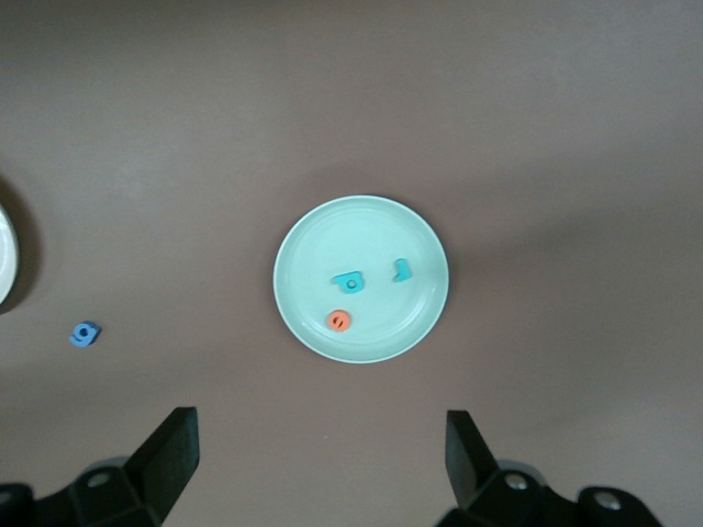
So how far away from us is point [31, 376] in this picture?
21.1 inches
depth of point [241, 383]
21.3 inches
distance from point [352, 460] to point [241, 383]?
7.2 inches
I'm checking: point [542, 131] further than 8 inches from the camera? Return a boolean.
true
